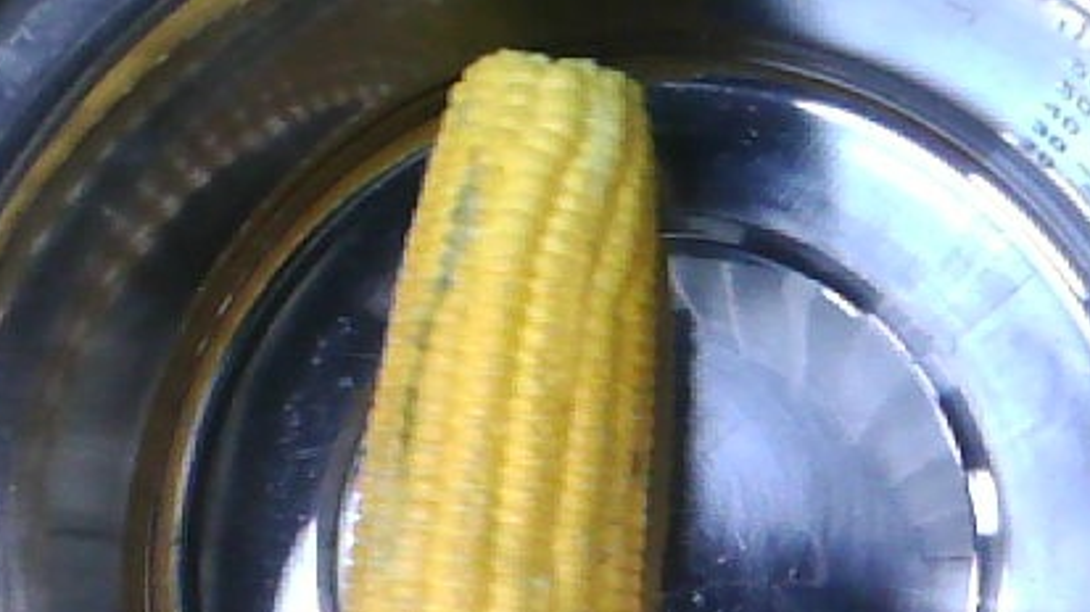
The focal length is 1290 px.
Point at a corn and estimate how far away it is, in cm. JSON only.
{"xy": [508, 513], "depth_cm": 20.0}
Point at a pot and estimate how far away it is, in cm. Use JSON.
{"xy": [1070, 180], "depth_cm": 21.2}
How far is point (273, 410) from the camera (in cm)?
24.4
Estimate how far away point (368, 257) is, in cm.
24.3
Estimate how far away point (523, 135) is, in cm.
21.1
